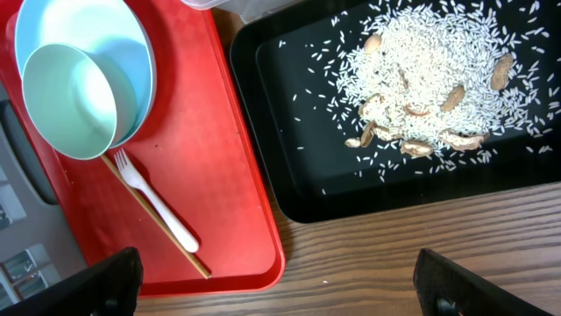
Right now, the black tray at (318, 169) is eight inches from the gripper tips.
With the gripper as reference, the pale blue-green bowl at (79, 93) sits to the left.
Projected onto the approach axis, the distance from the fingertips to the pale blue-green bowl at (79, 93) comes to eleven inches.
